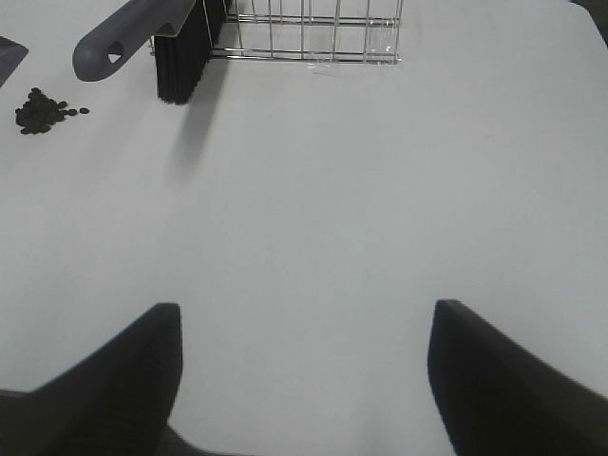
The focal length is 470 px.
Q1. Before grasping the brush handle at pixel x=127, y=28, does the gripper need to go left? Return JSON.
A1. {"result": true}

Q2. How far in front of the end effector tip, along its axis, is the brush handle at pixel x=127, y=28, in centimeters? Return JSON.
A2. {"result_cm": 30.8}

